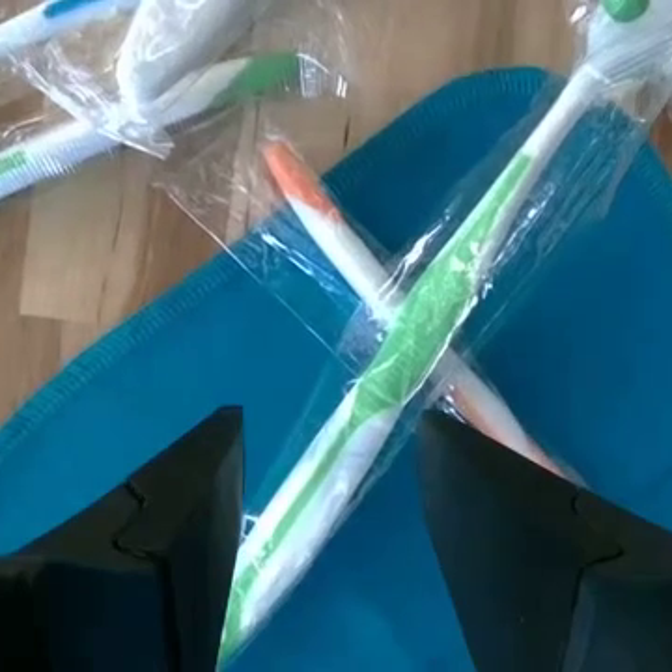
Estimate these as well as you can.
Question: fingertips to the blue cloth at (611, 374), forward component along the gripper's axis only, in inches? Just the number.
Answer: 1.2

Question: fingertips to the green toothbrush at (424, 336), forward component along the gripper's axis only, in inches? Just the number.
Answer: 0.6

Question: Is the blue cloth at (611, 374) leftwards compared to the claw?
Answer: no

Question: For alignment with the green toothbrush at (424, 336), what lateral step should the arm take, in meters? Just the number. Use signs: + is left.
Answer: -0.019

